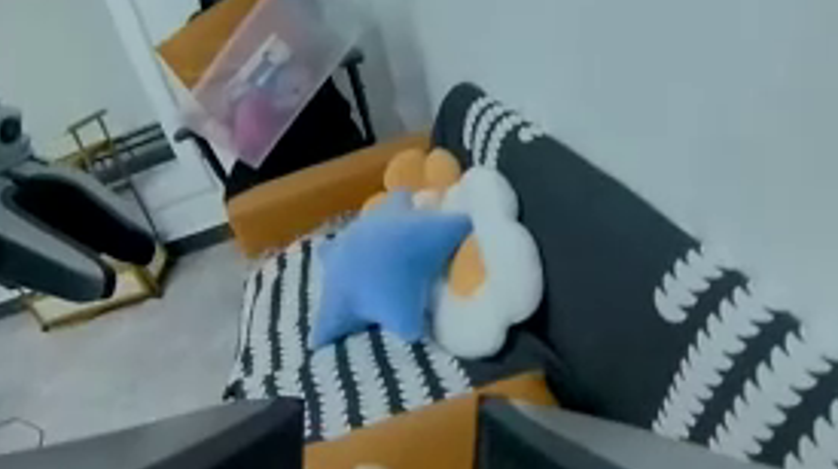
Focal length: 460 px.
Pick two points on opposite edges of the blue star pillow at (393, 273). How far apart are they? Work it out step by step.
True span ≈ 22.1 cm
Opposite edges: (320, 268), (438, 277)
Span in the image = √((438 − 320)² + (277 − 268)²) = 118 px
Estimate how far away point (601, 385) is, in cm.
52.1
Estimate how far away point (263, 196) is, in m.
1.11
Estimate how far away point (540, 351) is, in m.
0.67
